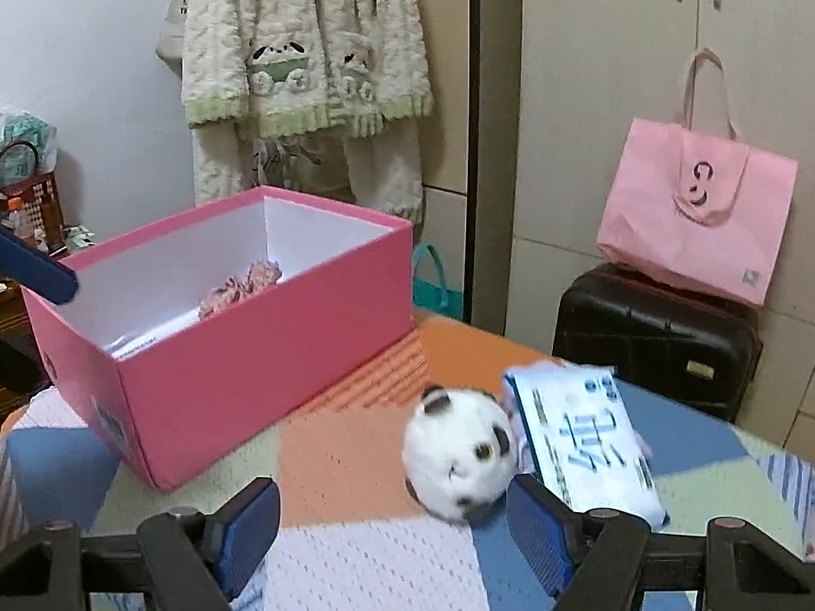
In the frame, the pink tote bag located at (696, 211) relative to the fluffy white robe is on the right.
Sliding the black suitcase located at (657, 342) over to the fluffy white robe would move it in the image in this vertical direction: up.
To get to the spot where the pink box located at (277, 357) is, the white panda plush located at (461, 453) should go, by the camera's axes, 4.8 in left, 2.1 in up and 3.5 in forward.
